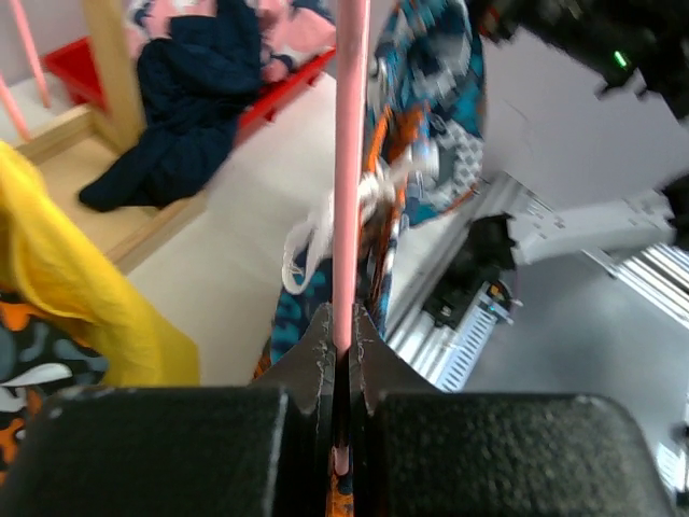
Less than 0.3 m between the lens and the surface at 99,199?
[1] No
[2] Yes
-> [1]
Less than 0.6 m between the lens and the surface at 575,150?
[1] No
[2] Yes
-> [1]
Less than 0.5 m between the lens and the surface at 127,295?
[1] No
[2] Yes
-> [2]
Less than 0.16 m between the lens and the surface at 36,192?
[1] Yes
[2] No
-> [2]
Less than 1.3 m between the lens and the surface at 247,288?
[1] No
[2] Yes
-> [2]
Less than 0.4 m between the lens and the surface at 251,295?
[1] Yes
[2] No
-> [2]
